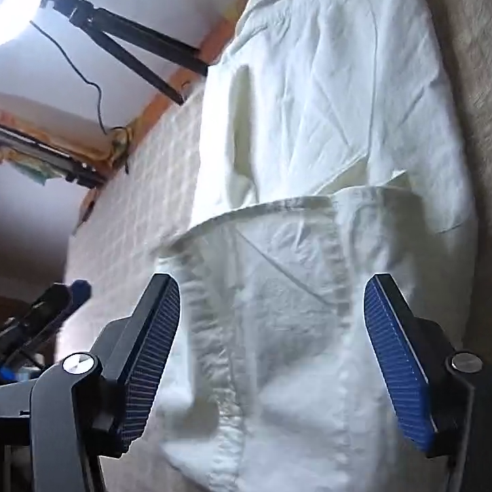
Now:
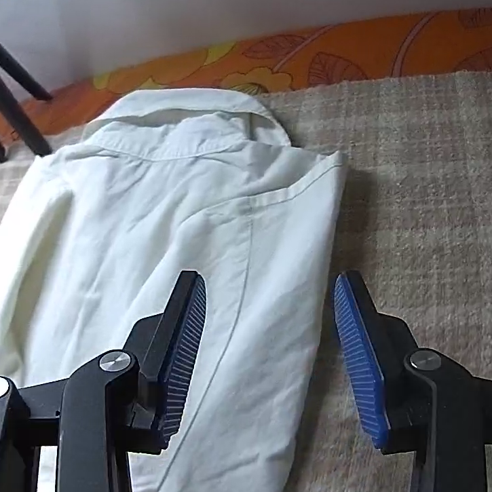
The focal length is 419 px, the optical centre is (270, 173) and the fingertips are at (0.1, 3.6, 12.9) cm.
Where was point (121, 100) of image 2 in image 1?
out of view
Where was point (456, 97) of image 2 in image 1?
out of view
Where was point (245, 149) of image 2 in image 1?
out of view
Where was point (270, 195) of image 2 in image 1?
out of view
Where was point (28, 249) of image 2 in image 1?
[230, 112]
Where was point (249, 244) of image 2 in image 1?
[368, 1]
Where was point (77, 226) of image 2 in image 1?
[259, 76]
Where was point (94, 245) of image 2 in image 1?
[276, 73]
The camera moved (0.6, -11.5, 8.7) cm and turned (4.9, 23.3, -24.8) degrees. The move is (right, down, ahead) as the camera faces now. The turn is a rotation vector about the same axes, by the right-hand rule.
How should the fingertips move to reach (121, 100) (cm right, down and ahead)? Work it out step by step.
In image 1: out of view, so can't triangulate
Depth by eye: about 29.5 cm
Right of the camera: about -11.2 cm
Down from the camera: about -5.4 cm
Offset = (right, down, depth) - fingertips = (-11.2, -5.4, 29.5) - (0.1, 3.6, 12.9) = (-11.3, -9.0, 16.6) cm
Is that point where the fingertips would close? no
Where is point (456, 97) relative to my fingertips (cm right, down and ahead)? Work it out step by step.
In image 1: out of view, so can't triangulate
Depth by eye: about 22.2 cm
Right of the camera: about 10.7 cm
Down from the camera: about -4.4 cm
Offset = (right, down, depth) - fingertips = (10.7, -4.4, 22.2) - (0.1, 3.6, 12.9) = (10.6, -8.0, 9.3) cm
Is that point where the fingertips would close? no
